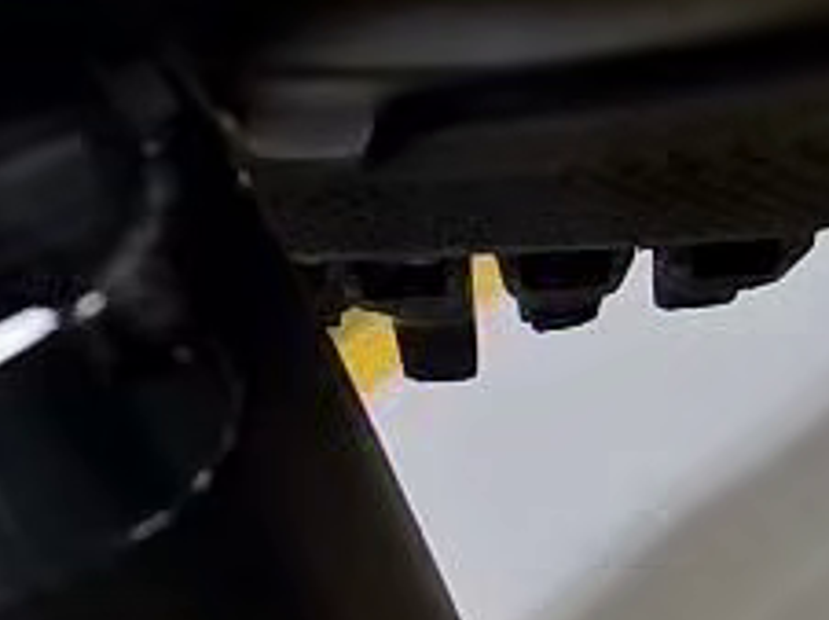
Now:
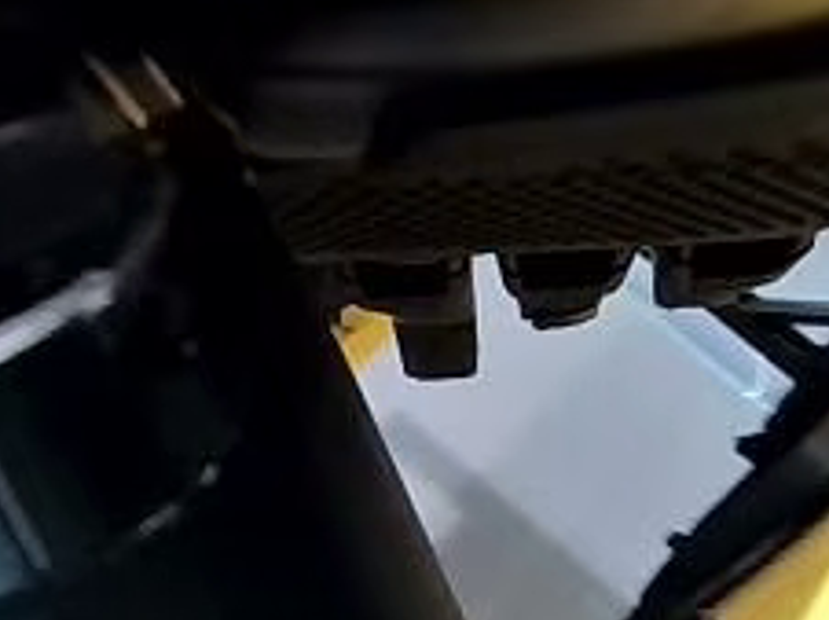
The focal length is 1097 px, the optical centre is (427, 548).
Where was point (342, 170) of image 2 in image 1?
on the gripper
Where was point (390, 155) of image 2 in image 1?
on the gripper
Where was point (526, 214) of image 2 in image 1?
on the gripper
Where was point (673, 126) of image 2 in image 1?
on the gripper
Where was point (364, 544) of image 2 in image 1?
on the gripper
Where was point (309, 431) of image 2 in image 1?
on the gripper
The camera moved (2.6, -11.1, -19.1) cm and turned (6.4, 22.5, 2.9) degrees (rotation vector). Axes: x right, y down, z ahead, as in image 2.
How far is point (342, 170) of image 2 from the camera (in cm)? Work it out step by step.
Match in image 1: it moves with the camera, so can't triangulate
Depth by eye: about 6.4 cm
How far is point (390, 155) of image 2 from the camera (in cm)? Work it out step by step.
Match in image 1: it moves with the camera, so can't triangulate
Depth by eye: about 6.2 cm
